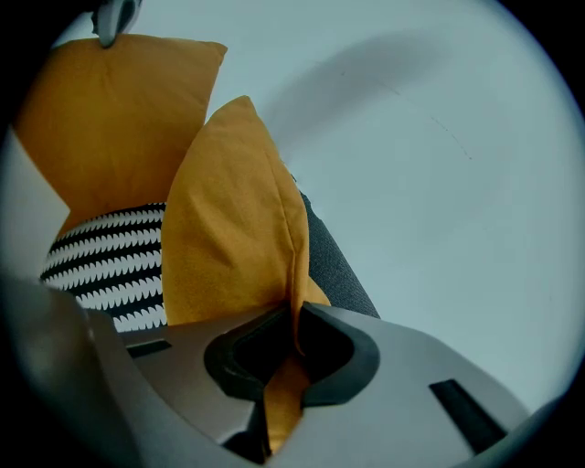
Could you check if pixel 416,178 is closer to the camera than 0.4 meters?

Yes

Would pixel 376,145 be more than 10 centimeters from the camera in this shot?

Yes

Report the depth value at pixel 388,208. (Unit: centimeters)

19.8

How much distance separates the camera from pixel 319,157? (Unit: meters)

0.269

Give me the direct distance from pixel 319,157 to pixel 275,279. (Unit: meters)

0.264

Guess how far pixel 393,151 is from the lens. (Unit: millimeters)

180

